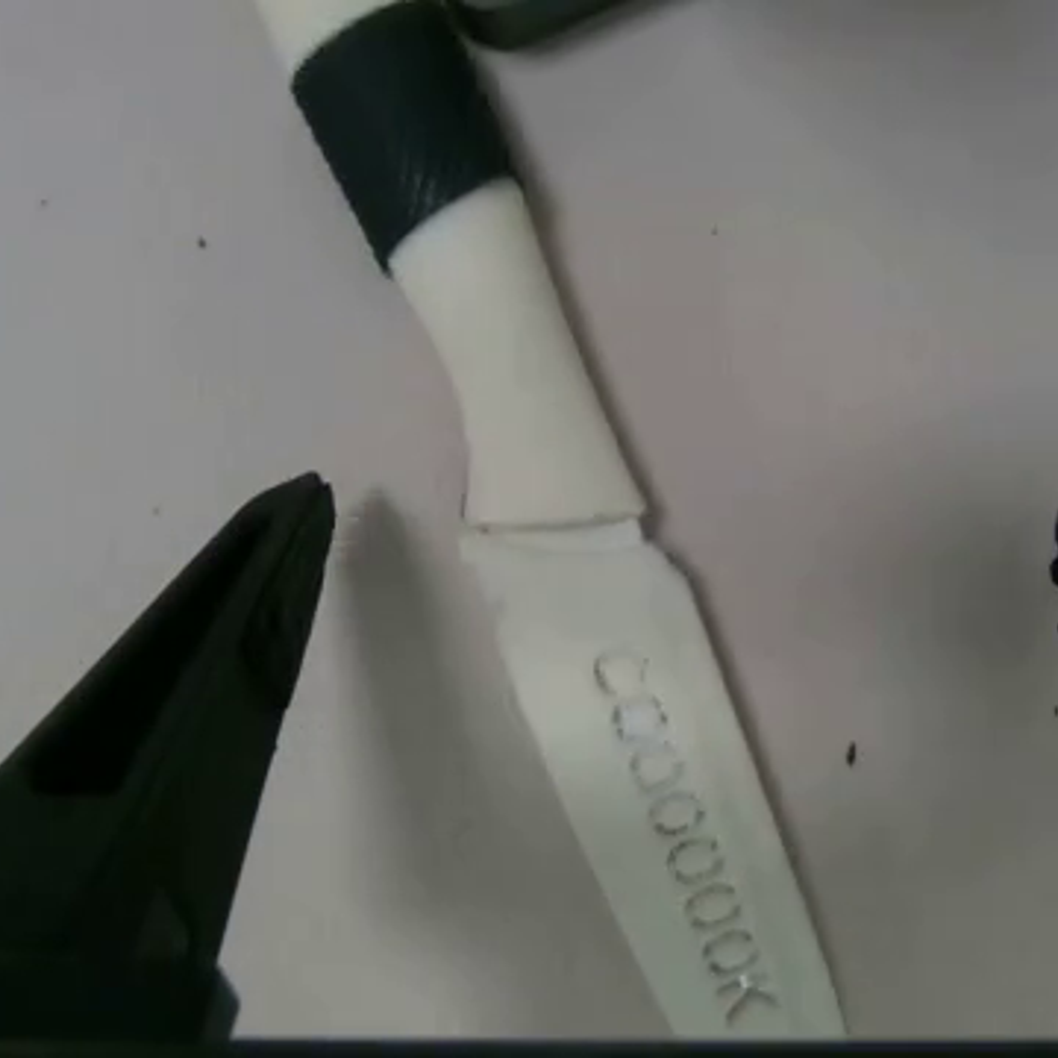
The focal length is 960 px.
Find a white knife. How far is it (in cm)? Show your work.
Position in the image: (603, 645)
Endpoints: (461, 550), (634, 485)
Apparent size = √((634 - 461)² + (550 - 485)²) = 185 px
Actual size ≈ 2.4 cm
Depth = focal length · actual size / apparent size = 960 · 2.4 / 185 = 12.5 cm
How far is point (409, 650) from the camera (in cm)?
13.4
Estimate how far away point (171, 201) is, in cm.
13.2
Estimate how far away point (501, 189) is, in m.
0.121
